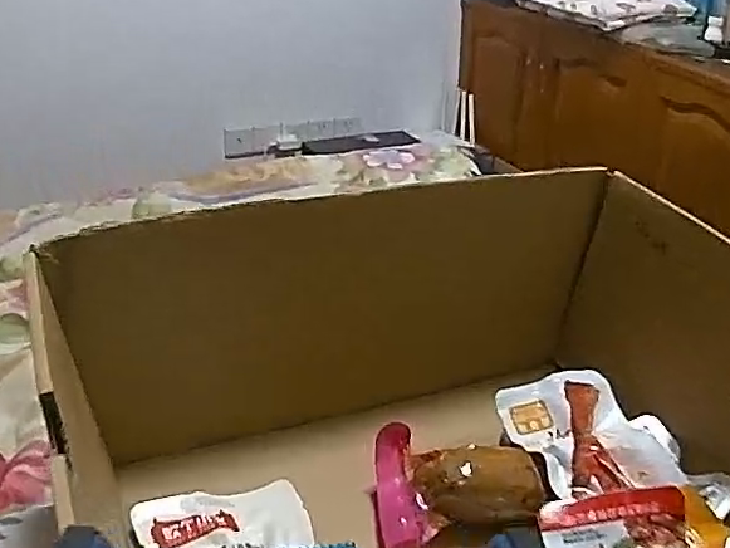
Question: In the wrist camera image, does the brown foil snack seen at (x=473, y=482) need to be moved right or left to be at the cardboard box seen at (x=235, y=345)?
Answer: left

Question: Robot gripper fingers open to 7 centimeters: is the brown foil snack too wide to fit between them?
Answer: no

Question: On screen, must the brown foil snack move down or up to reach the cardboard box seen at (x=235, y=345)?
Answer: up

